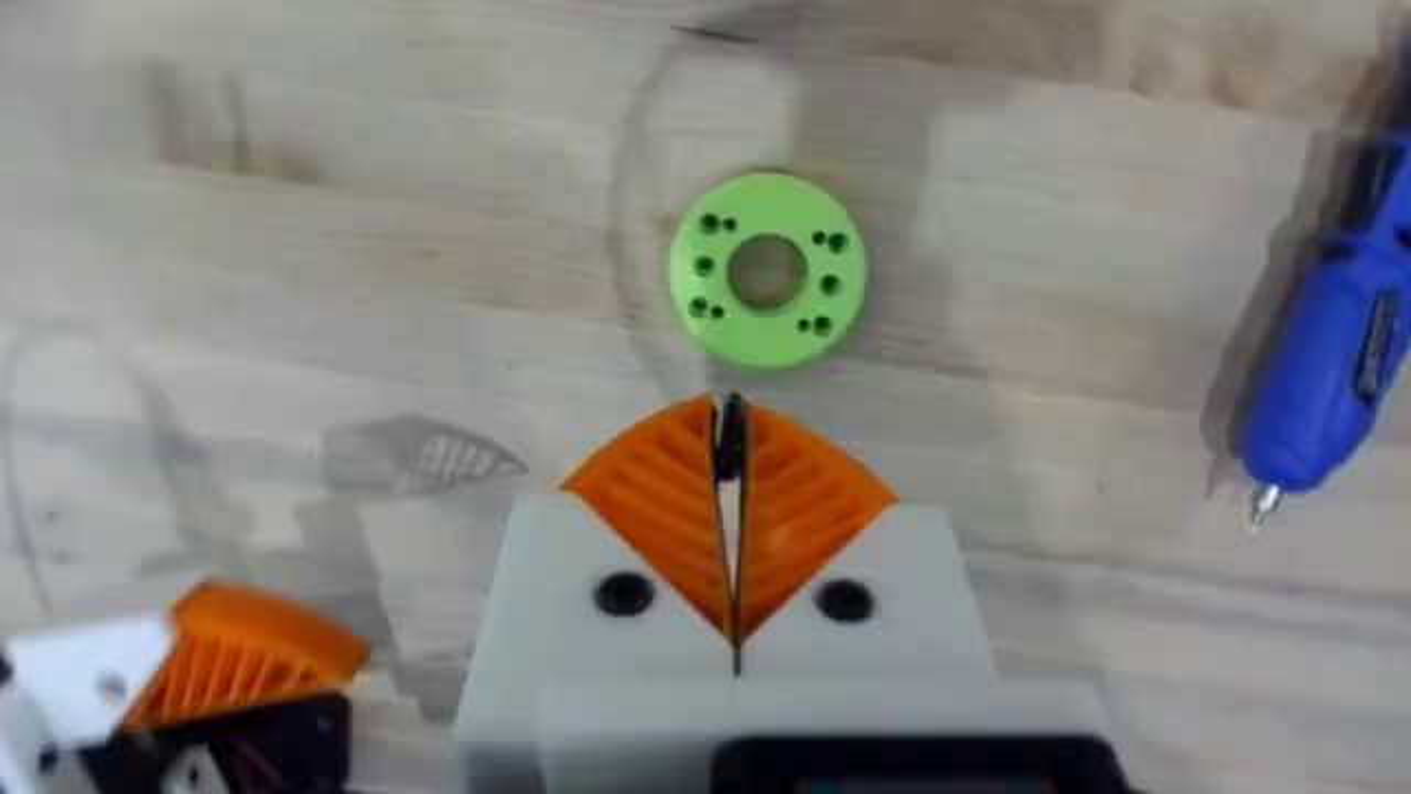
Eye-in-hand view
Operator: How wide does the hand have to open to take the green disc seen at [768, 270]?
1. 5.9 cm
2. 3.9 cm
3. 13.2 cm
4. 8.8 cm
Robot: 4.
